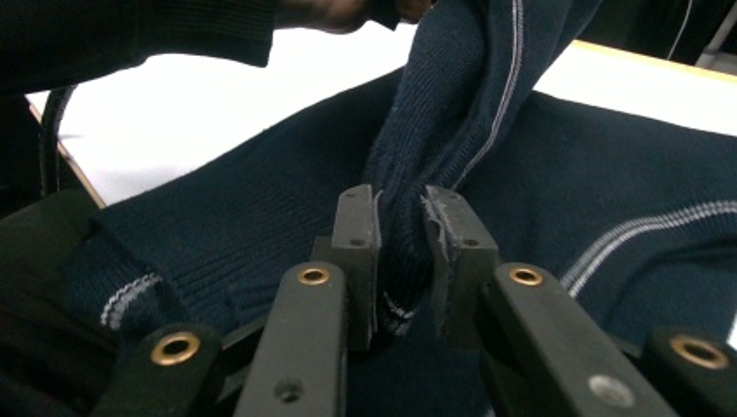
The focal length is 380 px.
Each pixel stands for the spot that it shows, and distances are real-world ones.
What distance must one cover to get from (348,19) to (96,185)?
20.1cm

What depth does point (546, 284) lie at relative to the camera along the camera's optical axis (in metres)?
0.07

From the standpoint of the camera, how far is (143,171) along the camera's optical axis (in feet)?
0.87

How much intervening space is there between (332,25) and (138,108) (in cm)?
23.0

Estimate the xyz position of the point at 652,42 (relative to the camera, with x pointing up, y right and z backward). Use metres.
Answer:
(0.612, 1.052, -1.384)

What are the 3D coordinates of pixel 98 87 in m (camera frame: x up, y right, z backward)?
(0.113, -0.253, -0.351)

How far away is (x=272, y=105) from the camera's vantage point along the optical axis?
1.114 feet

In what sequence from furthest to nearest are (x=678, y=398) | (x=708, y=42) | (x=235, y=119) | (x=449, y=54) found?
(x=708, y=42) → (x=235, y=119) → (x=449, y=54) → (x=678, y=398)

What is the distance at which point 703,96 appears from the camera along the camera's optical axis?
34.5 cm

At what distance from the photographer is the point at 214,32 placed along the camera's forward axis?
15.1cm

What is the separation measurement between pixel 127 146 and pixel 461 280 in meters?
0.29

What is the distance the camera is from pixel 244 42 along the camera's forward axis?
0.16m

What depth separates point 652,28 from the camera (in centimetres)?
136.8

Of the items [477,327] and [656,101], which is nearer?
[477,327]

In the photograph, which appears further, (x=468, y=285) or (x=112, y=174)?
(x=112, y=174)

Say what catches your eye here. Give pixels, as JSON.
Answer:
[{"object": "navy knitted sweater", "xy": [609, 183]}]

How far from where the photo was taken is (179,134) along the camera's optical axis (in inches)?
11.79

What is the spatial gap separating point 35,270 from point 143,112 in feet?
0.49
